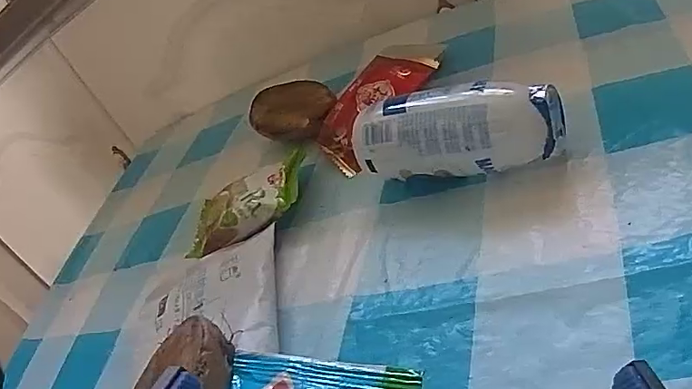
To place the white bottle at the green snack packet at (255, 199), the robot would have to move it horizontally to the left in the image.
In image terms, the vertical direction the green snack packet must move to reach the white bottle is up.
